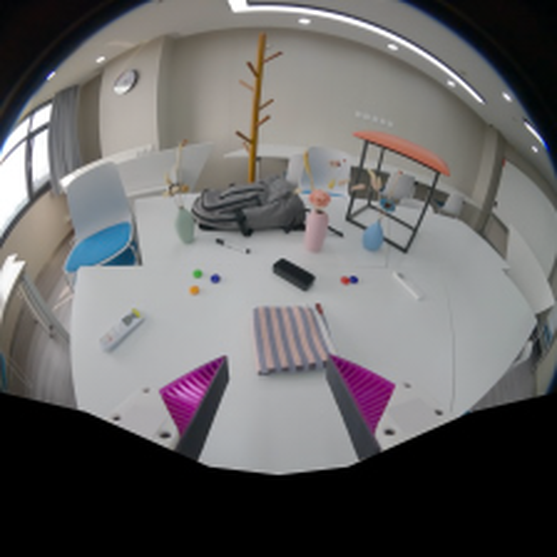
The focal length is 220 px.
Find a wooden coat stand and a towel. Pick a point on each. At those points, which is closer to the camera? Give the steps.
Wooden coat stand: at (257, 103), depth ~ 93.3 cm
Towel: at (292, 336), depth ~ 50.6 cm
Comparison: 50.6 < 93.3
Closer to the camera: towel
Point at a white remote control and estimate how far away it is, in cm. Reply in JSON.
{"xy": [130, 322], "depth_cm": 47.7}
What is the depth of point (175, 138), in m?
2.143
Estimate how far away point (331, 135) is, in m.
2.309
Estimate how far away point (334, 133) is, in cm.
228.1
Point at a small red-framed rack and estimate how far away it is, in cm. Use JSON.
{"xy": [386, 142], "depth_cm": 62.8}
